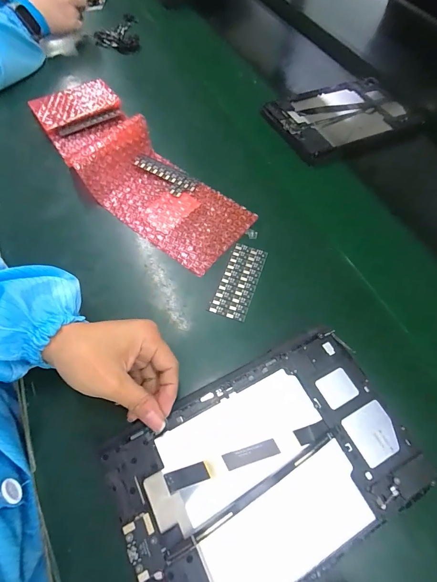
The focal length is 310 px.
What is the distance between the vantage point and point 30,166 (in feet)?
1.413

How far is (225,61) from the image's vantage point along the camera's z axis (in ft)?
1.845

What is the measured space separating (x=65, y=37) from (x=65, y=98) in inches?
9.02

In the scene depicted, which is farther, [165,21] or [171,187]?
[165,21]

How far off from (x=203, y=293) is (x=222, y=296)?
0.85 inches

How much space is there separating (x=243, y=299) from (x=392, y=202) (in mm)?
248

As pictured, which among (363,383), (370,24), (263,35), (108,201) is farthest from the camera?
(370,24)

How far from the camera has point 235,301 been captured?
0.346m

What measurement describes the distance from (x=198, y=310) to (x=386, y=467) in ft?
0.727

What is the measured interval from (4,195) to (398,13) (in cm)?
102.4

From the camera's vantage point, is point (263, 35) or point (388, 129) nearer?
point (388, 129)

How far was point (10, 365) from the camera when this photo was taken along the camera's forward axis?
25.1 cm

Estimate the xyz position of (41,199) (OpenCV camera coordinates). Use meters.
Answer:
(-0.236, -0.121, 0.409)

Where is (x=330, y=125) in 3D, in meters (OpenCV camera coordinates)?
(0.180, -0.265, 0.493)

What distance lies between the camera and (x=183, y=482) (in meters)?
0.249

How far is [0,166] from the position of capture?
432mm

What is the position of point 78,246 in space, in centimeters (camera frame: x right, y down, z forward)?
(-17.4, -5.5, 38.4)

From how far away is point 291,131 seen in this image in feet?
1.557

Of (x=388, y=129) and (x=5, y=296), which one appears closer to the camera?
(x=5, y=296)

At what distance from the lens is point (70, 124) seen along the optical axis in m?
0.455

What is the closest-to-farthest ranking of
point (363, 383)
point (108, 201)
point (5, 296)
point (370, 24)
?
point (5, 296)
point (363, 383)
point (108, 201)
point (370, 24)

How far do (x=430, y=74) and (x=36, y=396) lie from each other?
95.2 cm

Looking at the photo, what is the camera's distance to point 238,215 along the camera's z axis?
0.399 metres
